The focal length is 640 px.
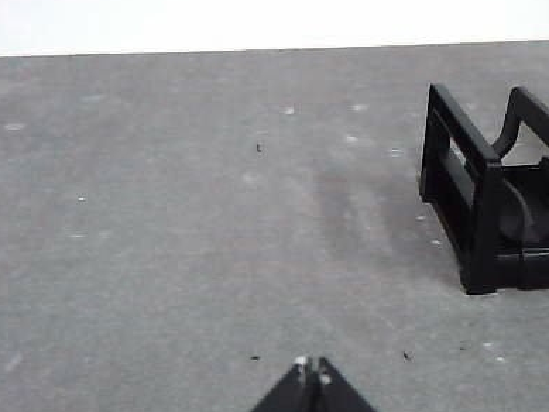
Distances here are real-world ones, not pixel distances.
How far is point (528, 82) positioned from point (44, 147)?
0.451 metres

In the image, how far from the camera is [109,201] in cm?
44.8

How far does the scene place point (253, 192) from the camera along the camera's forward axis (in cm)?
45.1

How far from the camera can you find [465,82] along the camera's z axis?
2.086ft

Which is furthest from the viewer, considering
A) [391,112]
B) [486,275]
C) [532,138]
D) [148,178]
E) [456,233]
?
[391,112]

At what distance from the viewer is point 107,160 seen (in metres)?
0.507

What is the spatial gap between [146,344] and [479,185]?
182 mm

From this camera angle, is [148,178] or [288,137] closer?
[148,178]

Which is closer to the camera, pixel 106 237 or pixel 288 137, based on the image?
pixel 106 237

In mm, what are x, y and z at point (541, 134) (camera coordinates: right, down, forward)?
(151, -41, 361)

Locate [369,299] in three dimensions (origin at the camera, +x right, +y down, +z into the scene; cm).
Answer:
(5.1, 5.1, 34.0)

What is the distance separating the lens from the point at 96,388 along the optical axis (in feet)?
0.957

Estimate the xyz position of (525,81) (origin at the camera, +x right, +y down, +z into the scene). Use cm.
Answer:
(24.9, -12.4, 63.4)

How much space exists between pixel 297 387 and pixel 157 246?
0.960ft

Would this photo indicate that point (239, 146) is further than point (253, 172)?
Yes

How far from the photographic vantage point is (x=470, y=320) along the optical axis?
1.052 ft

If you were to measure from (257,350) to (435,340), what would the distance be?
0.088 meters

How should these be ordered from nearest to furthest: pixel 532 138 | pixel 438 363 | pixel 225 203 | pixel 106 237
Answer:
pixel 438 363 → pixel 106 237 → pixel 225 203 → pixel 532 138

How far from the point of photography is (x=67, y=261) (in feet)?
1.260

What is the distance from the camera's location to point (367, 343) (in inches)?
12.18

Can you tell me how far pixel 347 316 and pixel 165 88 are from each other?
0.391 meters

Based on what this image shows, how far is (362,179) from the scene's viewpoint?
1.518 ft

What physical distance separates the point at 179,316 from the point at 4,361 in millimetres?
84
